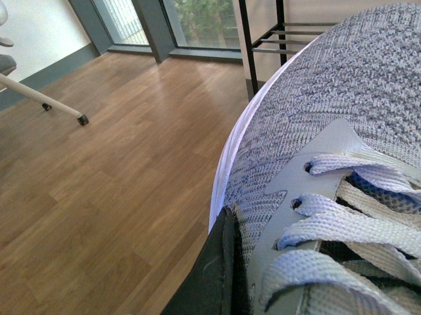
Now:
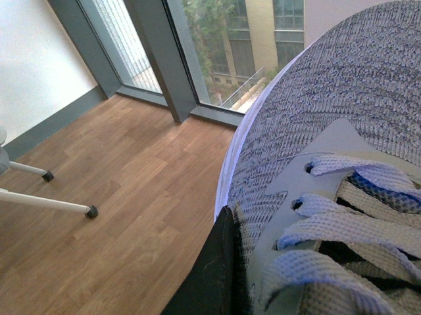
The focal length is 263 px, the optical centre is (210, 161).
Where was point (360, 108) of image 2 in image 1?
moved
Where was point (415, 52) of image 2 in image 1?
moved
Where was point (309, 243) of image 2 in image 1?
on the gripper
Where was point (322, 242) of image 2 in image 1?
on the gripper
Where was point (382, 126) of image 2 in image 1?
moved
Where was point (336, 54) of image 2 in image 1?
moved
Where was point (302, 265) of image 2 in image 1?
on the gripper
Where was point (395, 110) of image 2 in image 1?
moved
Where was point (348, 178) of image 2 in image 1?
on the gripper
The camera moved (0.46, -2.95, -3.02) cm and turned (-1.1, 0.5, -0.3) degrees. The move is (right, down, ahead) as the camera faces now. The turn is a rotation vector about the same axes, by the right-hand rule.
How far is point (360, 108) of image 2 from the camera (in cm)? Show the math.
Same point in image 1: it moved, so can't triangulate
Estimated depth ≈ 9.8 cm
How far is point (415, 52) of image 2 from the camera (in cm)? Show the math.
Same point in image 1: it moved, so can't triangulate
Estimated depth ≈ 10.5 cm
